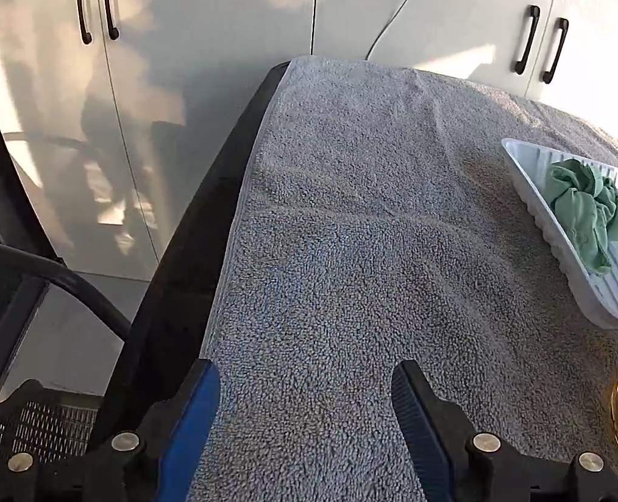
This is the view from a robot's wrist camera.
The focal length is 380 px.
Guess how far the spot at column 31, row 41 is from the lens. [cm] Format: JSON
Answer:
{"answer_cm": 51.9}
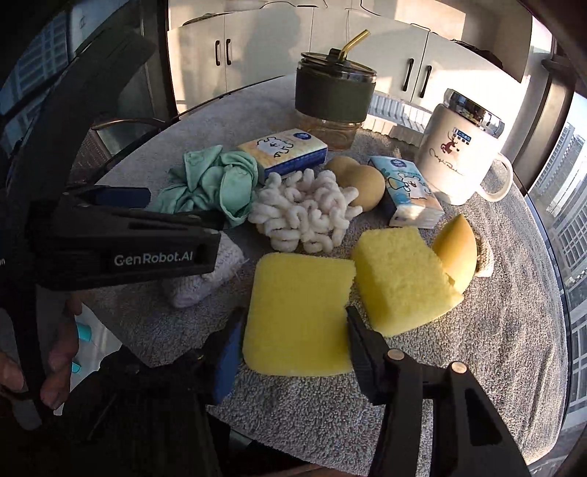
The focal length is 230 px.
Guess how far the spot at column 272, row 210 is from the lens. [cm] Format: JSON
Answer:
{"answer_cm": 13.6}
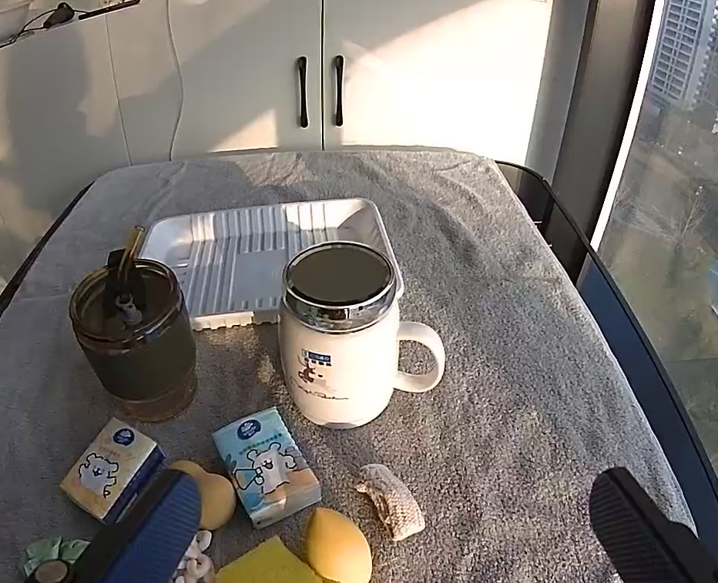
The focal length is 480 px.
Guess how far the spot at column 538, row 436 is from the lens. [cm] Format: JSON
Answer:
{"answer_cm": 34.6}
